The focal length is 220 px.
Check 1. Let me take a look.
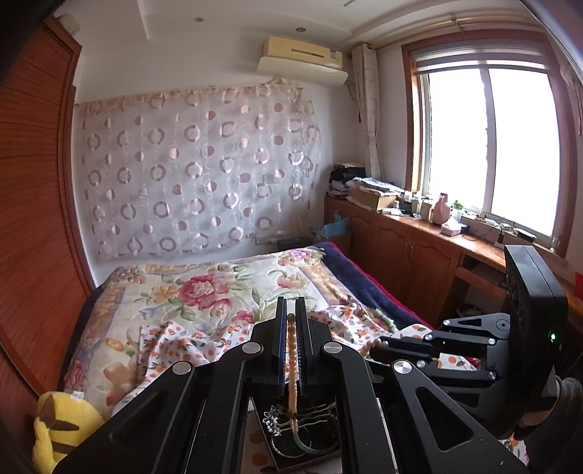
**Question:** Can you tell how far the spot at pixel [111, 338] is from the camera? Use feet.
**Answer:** around 2.0 feet

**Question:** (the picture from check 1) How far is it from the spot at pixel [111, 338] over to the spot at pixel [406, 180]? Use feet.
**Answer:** around 7.6 feet

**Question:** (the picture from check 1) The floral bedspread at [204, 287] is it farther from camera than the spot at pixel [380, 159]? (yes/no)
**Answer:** no

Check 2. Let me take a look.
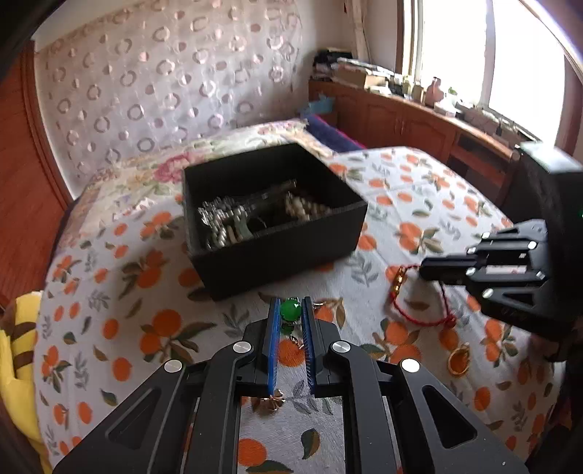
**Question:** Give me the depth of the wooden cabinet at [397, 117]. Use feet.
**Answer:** around 3.8 feet

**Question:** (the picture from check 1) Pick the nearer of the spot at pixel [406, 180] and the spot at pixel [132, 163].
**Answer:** the spot at pixel [132, 163]

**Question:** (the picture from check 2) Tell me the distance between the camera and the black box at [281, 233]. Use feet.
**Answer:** around 0.5 feet

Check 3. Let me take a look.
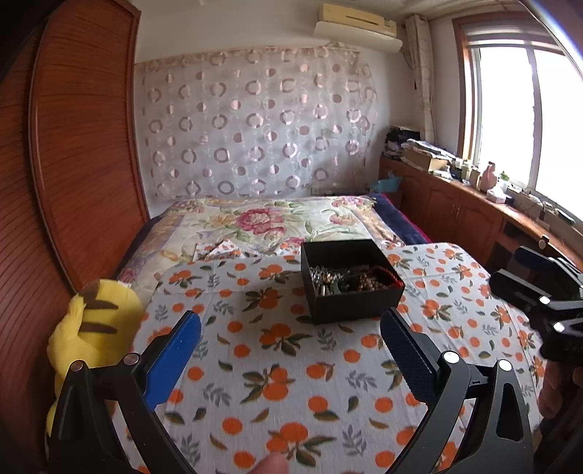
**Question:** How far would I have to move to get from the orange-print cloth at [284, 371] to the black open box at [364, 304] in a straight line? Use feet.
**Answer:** around 0.4 feet

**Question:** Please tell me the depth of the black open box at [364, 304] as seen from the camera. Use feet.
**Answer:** around 0.9 feet

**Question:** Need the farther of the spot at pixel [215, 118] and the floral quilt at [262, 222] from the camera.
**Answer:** the spot at pixel [215, 118]

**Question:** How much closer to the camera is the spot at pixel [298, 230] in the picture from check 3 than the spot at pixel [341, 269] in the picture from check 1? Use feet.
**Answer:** 0.6 feet

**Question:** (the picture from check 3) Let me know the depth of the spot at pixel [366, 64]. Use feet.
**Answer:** around 5.2 feet

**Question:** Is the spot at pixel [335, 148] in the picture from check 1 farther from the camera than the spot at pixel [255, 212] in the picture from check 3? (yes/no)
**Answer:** yes

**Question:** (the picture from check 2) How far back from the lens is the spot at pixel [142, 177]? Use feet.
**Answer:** around 2.9 feet

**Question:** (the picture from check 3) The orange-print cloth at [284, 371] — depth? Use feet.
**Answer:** around 0.8 feet

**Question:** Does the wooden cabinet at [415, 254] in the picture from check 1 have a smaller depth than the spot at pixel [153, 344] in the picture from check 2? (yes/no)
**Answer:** no

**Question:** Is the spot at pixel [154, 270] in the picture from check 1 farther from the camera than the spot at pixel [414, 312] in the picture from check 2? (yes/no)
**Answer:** yes

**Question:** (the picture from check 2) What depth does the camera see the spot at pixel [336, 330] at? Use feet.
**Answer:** around 0.3 feet

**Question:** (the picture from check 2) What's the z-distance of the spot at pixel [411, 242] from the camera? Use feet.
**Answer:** around 0.7 feet

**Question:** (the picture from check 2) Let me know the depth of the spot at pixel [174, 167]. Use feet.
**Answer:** around 3.0 feet

